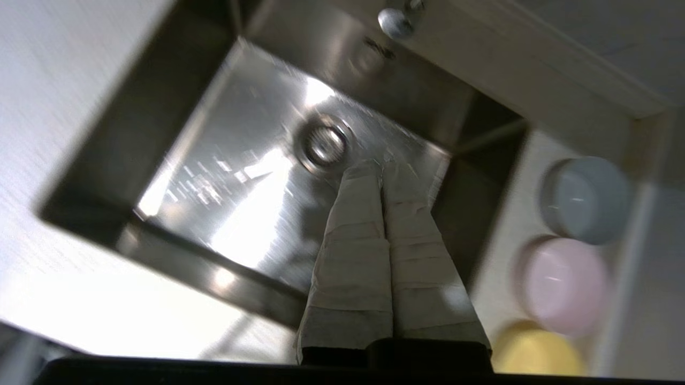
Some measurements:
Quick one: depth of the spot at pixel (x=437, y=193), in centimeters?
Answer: Depth: 69.4 cm.
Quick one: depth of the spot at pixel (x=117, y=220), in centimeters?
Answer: Depth: 53.3 cm.
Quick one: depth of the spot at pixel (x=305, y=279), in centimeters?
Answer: Depth: 61.6 cm.
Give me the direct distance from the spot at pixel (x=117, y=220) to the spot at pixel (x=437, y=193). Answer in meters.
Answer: Close to 0.565 m.
